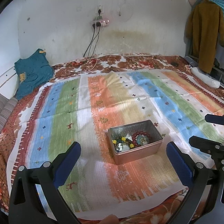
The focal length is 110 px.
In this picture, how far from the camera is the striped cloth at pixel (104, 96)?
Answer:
21.9 in
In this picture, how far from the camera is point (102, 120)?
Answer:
16.8 in
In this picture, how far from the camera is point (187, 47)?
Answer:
39.4 in
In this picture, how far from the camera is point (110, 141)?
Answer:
11.2 in
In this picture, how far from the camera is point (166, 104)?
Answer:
19.1 in
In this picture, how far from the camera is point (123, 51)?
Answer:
40.7 in
